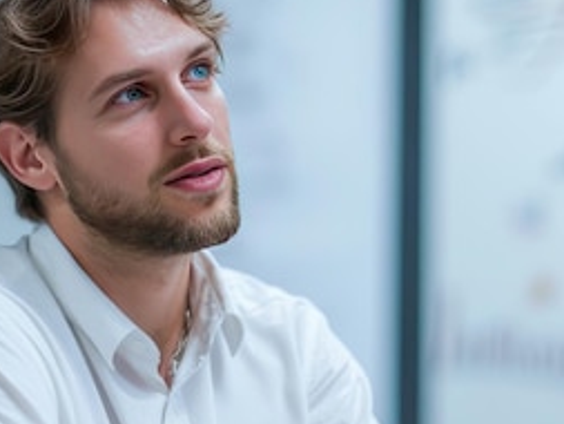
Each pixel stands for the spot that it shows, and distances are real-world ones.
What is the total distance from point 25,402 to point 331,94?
2096 mm

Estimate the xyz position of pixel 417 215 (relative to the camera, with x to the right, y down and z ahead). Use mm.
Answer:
(268, 7, 3535)

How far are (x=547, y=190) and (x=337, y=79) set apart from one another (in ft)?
1.60

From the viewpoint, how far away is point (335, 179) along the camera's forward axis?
361 centimetres

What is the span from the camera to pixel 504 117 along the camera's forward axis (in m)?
3.52

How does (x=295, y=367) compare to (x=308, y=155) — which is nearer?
(x=295, y=367)

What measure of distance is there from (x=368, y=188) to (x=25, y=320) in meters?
1.94

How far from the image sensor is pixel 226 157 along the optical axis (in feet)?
5.86

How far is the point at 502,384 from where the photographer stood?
346cm

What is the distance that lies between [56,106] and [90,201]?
105 millimetres

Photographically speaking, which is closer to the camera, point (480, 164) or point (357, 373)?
point (357, 373)

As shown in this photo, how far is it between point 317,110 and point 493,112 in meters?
0.36

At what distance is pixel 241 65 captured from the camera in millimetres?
3714

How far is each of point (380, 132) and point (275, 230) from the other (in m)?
0.29

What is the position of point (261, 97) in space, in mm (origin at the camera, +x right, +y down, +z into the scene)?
(-41, -235, 3693)

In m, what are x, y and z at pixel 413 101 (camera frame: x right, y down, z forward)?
(0.26, -0.22, 3.56)

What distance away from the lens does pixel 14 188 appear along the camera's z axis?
1.91 metres

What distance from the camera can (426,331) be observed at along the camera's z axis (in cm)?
351

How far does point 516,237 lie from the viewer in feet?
11.4

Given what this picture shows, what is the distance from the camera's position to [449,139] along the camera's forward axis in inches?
139

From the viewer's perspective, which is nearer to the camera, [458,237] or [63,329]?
[63,329]
